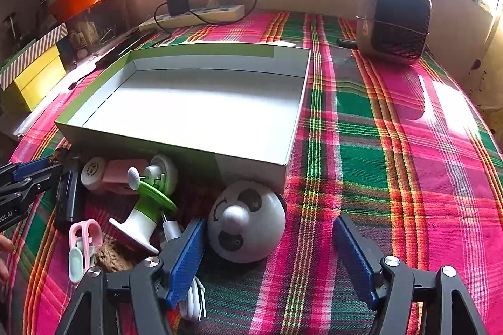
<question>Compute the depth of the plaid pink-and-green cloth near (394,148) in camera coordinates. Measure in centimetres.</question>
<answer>15.9 cm</answer>
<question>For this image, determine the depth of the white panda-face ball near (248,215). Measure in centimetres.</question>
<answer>10.3 cm</answer>
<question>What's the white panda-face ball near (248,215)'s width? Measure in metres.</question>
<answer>0.039 m</answer>
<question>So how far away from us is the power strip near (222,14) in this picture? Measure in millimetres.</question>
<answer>357 mm</answer>
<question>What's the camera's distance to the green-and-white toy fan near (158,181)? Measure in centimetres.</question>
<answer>11.0 cm</answer>
